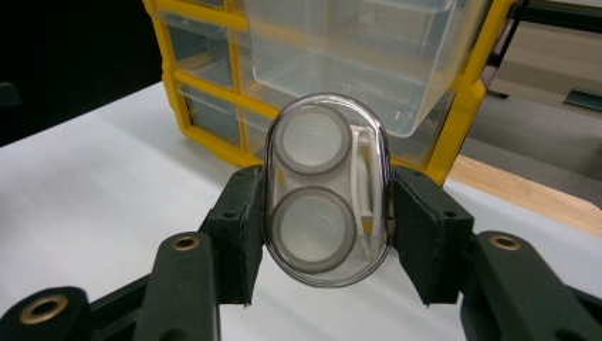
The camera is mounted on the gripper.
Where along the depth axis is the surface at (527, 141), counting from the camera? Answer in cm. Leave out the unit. 158.8
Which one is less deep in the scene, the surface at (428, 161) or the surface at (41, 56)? surface at (428, 161)
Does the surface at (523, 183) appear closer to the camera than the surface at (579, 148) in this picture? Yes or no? Yes.
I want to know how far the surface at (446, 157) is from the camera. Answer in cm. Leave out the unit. 26.0
